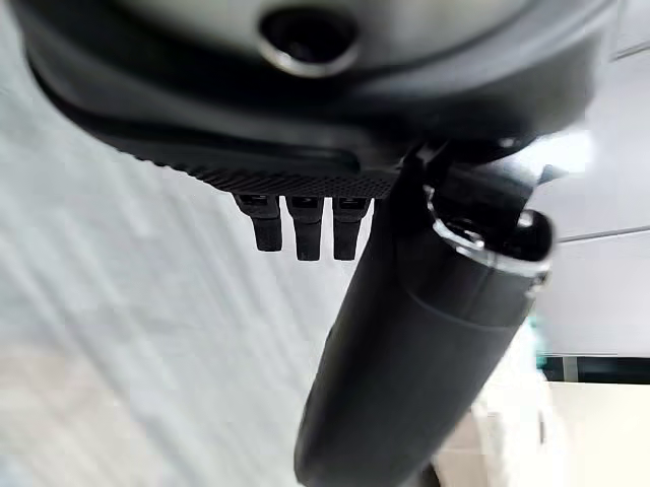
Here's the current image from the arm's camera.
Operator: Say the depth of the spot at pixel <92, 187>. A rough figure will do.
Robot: about 0.23 m
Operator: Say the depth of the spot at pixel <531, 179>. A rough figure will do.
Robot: about 0.05 m
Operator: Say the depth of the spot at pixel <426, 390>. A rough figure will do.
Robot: about 0.07 m
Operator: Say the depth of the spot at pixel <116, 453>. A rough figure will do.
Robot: about 0.24 m
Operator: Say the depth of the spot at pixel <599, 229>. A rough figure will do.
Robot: about 1.53 m
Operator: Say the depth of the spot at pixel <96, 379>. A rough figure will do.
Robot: about 0.23 m
